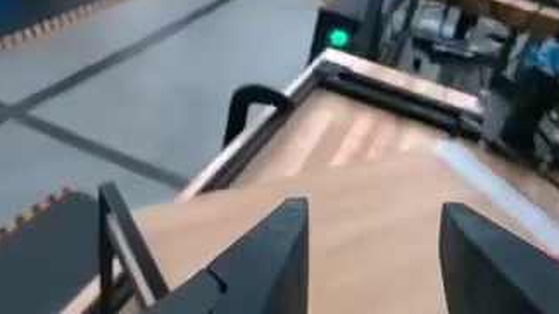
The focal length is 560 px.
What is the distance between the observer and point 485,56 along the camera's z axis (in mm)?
3013

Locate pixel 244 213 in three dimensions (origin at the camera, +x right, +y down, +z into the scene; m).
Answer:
(-0.029, 0.047, 0.484)

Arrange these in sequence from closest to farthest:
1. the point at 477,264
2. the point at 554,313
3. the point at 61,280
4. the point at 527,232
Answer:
the point at 554,313, the point at 477,264, the point at 527,232, the point at 61,280

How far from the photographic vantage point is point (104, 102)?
2.50 meters

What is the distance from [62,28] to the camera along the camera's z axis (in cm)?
302.6

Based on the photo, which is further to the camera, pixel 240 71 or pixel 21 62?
pixel 240 71

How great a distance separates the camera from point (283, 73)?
3.01 meters

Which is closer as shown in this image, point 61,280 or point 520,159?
point 520,159

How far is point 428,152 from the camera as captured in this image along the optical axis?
614 millimetres

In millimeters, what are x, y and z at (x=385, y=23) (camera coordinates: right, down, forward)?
(467, -586, 2395)

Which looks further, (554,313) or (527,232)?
(527,232)

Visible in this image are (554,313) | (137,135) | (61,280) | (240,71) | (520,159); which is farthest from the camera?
(240,71)

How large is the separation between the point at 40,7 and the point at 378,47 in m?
1.92

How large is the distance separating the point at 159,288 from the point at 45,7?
10.486ft

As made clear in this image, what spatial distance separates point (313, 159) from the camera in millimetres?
836

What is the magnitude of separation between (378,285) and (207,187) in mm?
346

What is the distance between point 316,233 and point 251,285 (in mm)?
410

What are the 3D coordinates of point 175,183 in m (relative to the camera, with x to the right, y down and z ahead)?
(-0.381, 0.097, 2.127)

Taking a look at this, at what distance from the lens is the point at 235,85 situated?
2819 mm

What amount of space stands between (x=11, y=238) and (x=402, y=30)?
211.8 cm

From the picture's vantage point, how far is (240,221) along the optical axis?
0.47 metres

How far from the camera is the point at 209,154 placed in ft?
7.60

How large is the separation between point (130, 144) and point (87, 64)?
0.68m
